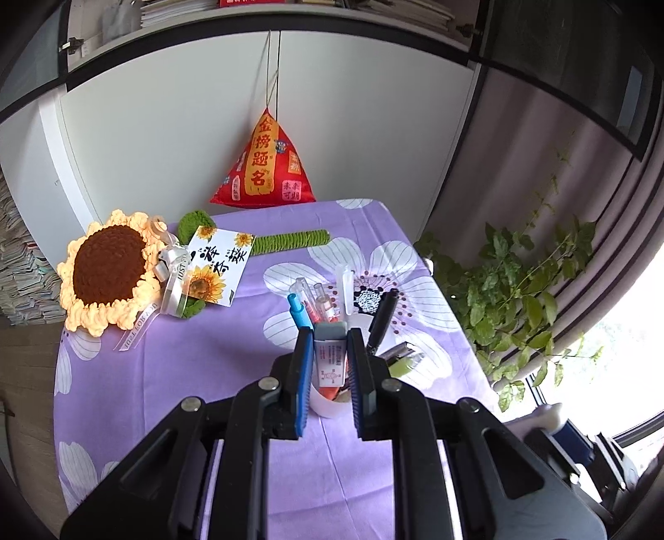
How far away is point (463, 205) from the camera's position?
0.771 metres

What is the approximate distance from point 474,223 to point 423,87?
46.1cm

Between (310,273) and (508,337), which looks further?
(508,337)

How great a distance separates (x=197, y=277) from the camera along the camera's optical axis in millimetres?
278

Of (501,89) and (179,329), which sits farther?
(501,89)

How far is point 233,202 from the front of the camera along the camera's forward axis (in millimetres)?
459

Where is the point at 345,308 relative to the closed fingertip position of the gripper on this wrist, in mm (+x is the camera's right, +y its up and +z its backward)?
(8, 10, -39)

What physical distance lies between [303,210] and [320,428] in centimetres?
32.9

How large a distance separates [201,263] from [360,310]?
20.8cm

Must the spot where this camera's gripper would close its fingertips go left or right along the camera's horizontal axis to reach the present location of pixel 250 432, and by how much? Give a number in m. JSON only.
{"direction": "left", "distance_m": 0.022}

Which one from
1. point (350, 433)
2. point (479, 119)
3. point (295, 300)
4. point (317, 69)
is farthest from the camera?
point (479, 119)

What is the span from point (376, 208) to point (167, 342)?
1.291 feet

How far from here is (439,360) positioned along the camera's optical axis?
0.895 feet

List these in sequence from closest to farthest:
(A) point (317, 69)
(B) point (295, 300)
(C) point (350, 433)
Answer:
1. (B) point (295, 300)
2. (C) point (350, 433)
3. (A) point (317, 69)

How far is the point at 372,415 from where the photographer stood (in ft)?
0.229

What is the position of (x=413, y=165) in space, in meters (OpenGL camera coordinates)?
(0.234, 0.311, -0.681)

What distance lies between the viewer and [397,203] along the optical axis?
78.3 cm

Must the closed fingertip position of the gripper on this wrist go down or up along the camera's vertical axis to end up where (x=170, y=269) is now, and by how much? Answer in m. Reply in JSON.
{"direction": "up", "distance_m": 0.037}

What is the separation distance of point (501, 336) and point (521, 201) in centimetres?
36.5

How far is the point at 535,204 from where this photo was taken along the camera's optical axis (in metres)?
0.494

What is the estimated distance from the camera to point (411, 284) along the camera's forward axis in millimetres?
343

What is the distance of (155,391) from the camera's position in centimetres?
20.6

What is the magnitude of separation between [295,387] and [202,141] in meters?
0.562

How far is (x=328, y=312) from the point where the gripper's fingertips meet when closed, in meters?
0.041

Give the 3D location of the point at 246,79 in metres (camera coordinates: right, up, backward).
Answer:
(-0.174, 0.384, -0.380)

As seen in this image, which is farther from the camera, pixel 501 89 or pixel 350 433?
pixel 501 89

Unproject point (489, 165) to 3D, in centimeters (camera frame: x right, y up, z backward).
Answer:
(47.4, 32.1, -62.2)
